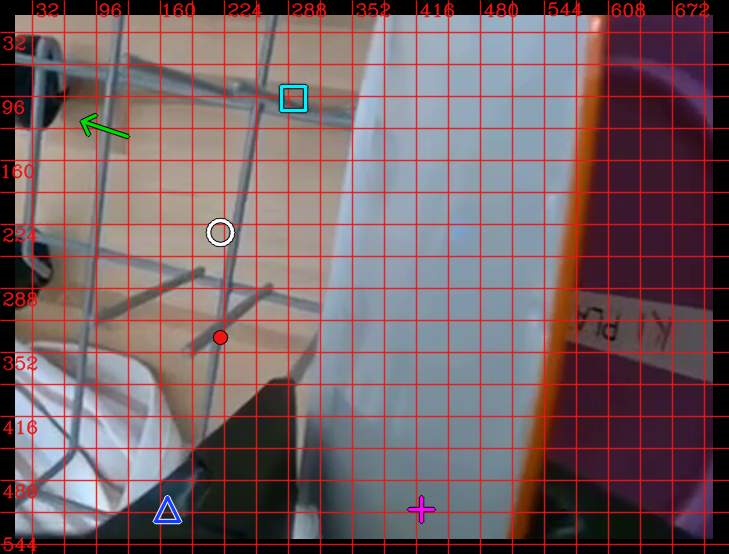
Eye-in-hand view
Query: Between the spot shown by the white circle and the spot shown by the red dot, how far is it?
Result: Approx. 56 mm
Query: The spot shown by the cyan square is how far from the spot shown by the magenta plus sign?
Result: Approx. 255 mm
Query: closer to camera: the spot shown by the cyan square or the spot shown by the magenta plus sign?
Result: The spot shown by the magenta plus sign
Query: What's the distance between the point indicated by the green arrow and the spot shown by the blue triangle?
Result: Approx. 301 mm
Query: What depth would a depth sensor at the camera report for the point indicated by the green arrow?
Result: Approx. 311 mm
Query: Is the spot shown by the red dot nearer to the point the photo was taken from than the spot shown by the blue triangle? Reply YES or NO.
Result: NO
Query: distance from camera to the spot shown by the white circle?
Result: Approx. 313 mm
